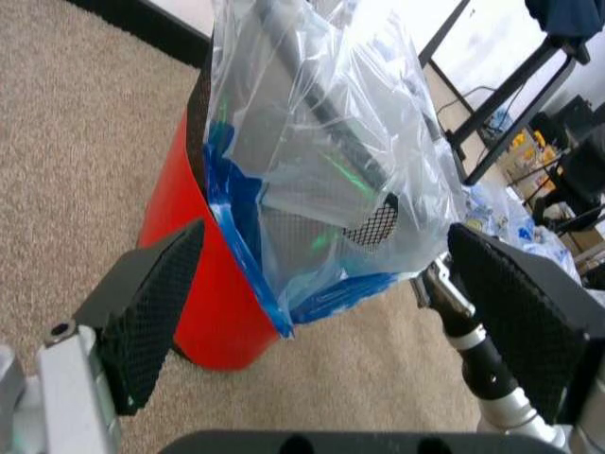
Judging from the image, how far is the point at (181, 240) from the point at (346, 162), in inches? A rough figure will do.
3 in
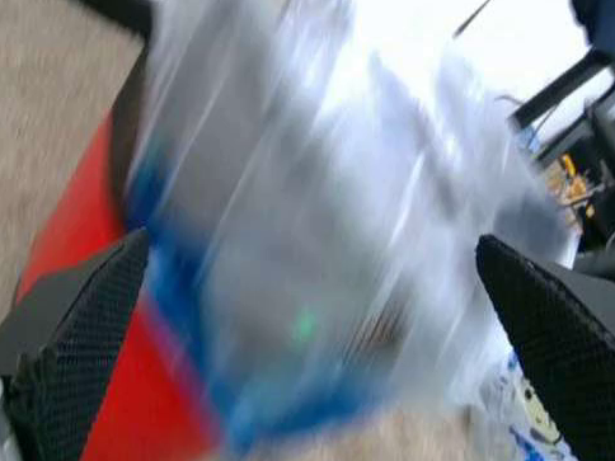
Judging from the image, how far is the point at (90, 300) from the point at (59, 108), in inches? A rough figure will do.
15 in
